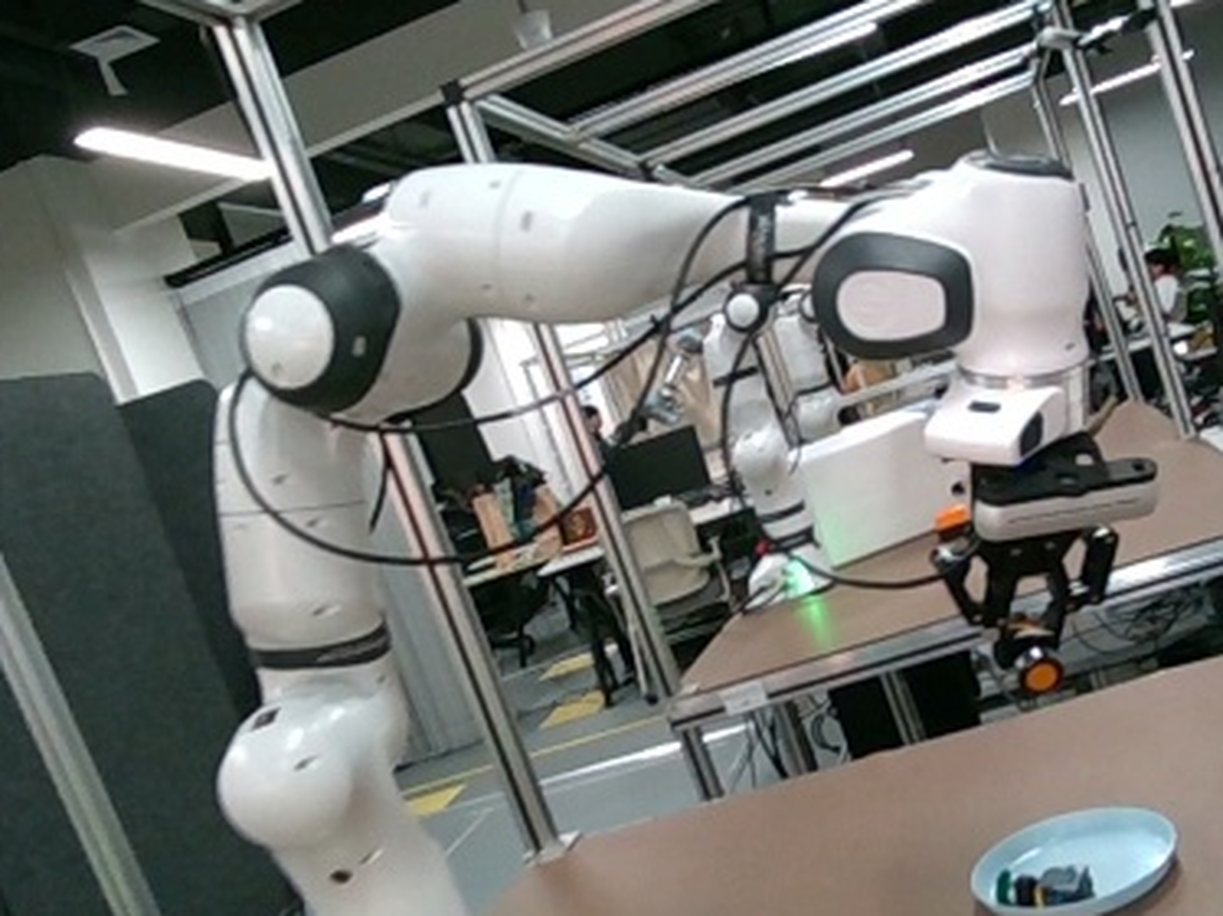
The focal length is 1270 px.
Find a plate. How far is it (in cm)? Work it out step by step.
Position in the image: (1123, 842)
Endpoints: (971, 884), (1174, 850)
Span in the image = sqrt((1174 - 971)**2 + (884 - 850)**2) = 206 px
Physical span ~ 18.2 cm
Distance = focal length * physical span / span in the image = 1270 * 18.2 / 206 = 112.2 cm
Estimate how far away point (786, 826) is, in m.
1.527
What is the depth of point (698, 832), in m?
1.611
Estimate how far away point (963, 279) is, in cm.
77.5
